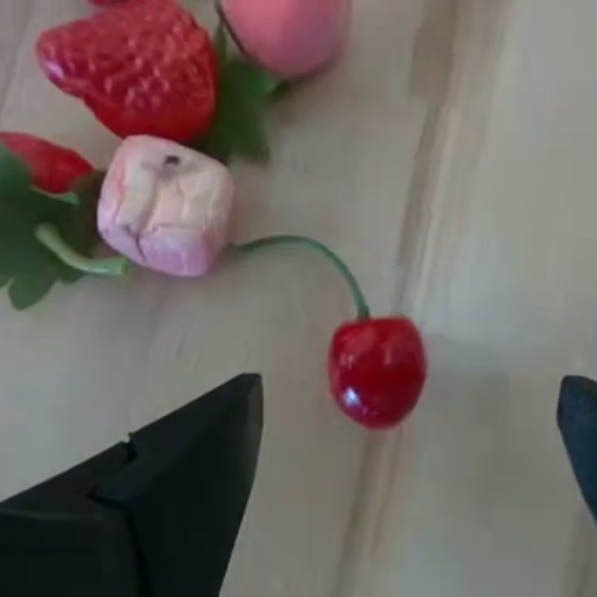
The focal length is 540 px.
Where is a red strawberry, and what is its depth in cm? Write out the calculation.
Pixel: (130, 58)
Edges: (43, 71), (214, 71)
Span in pixels = 214 − 43 = 171 px
Actual span ≈ 3.3 cm
Depth = focal length × actual span ÷ span in pixels = 540 × 3.3 ÷ 171 = 10.4 cm
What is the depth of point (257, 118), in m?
0.128
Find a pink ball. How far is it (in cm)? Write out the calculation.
Pixel: (287, 32)
Edges: (236, 39), (342, 39)
Span in pixels = 342 − 236 = 106 px
Actual span ≈ 2.4 cm
Depth = focal length × actual span ÷ span in pixels = 540 × 2.4 ÷ 106 = 12.2 cm
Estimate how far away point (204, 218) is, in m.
0.113
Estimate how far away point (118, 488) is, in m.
0.061
